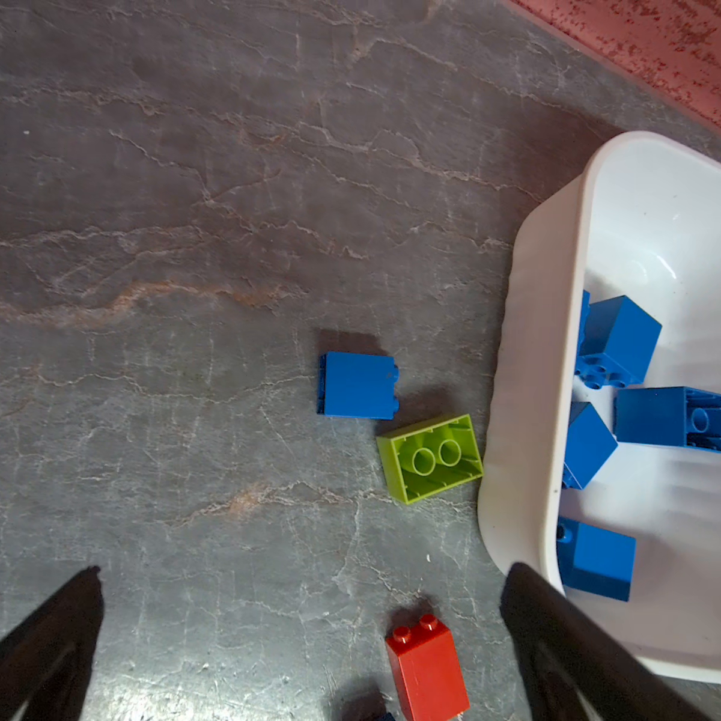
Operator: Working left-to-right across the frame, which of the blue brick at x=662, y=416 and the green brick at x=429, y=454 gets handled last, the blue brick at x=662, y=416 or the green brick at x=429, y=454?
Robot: The blue brick
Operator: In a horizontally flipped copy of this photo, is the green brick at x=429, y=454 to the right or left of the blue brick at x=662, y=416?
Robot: Right
